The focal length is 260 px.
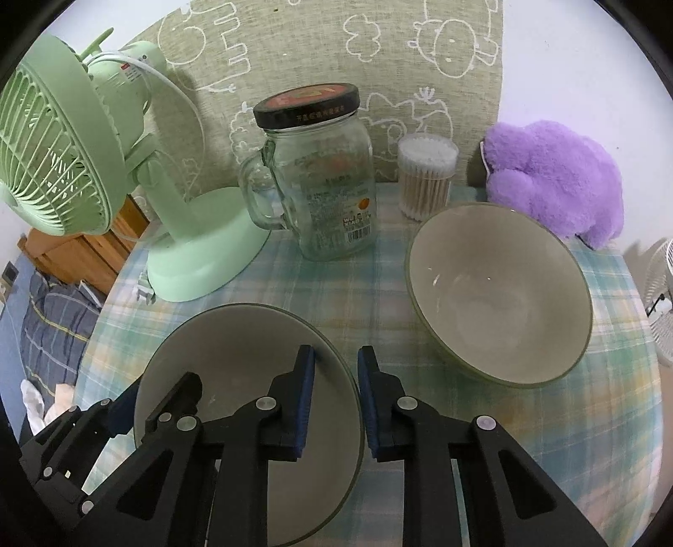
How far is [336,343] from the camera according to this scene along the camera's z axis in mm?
187

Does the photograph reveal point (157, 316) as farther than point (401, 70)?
Yes

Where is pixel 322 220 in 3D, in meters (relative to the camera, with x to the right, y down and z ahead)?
(-0.009, -0.050, 0.188)

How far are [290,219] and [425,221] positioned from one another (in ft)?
0.34

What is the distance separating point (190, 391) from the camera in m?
0.12

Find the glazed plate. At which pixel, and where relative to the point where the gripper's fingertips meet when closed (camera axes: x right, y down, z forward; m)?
[236, 370], offset (-0.060, 0.013, 0.012)

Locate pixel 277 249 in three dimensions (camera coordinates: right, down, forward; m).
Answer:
(-0.056, -0.038, 0.250)

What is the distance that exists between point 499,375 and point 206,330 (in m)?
0.15

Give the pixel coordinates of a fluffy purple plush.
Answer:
[555,173]

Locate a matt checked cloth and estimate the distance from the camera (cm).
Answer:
[370,290], 20.8 cm

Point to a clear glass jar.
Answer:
(324, 177)

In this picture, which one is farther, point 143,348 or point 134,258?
point 134,258

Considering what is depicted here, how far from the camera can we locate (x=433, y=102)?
0.673 feet

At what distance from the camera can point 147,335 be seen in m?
0.21

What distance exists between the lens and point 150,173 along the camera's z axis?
174 millimetres

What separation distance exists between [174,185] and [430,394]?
0.963 ft

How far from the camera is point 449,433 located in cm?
6.5

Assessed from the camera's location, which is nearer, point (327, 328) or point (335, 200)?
point (335, 200)

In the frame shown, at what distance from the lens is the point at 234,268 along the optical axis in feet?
0.78

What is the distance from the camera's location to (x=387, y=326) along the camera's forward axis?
7.42 inches

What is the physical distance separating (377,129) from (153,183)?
0.778 feet
